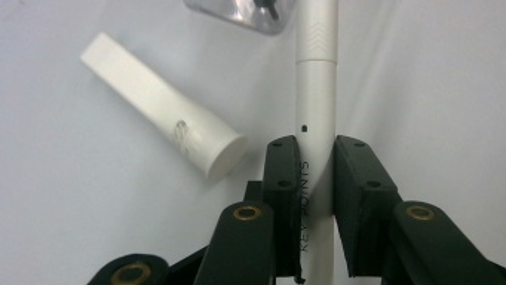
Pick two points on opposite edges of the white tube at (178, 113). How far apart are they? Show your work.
Physical size ≈ 9.1 cm
Edge pixels: (97, 37), (233, 165)
Size in pixels = √((233 − 97)² + (165 − 37)²) = 187 px
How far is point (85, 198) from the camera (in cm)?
17.0
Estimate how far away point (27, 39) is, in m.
0.182
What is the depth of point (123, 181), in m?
0.169
